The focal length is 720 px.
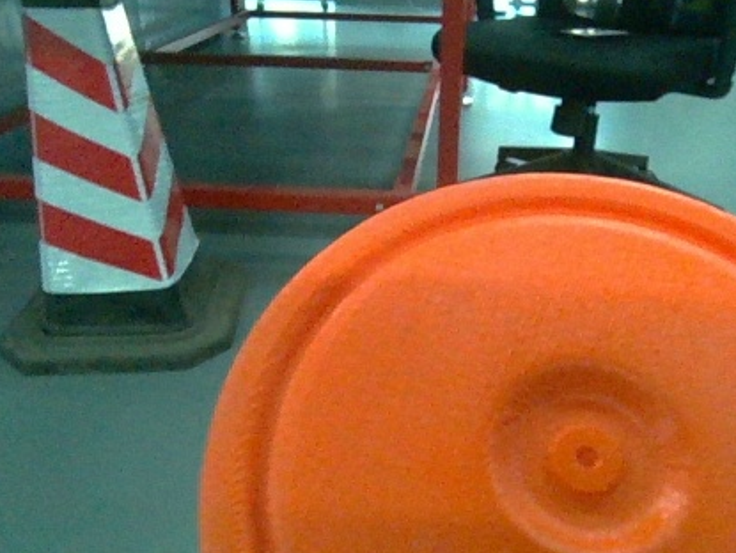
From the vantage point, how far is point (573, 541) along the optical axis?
62mm

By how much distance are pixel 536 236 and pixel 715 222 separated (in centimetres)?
1.6

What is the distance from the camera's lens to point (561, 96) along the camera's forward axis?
4.199 ft

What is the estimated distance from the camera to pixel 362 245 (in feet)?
0.22

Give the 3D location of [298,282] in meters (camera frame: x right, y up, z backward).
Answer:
(-0.006, -0.001, -0.068)

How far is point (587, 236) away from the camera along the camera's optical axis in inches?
2.51

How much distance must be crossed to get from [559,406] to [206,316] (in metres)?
1.22

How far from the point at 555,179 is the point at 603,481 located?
1.11 inches

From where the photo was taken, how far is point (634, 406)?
0.06m

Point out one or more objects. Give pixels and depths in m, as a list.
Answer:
- capacitor [587, 461]: 0.062 m

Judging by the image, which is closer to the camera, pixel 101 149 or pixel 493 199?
pixel 493 199

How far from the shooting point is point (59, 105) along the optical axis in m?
1.08

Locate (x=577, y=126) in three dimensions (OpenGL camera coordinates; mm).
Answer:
(439, 316, -1497)

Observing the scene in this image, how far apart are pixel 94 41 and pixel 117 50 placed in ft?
0.14

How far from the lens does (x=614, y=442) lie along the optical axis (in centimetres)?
6.3

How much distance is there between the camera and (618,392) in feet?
0.21
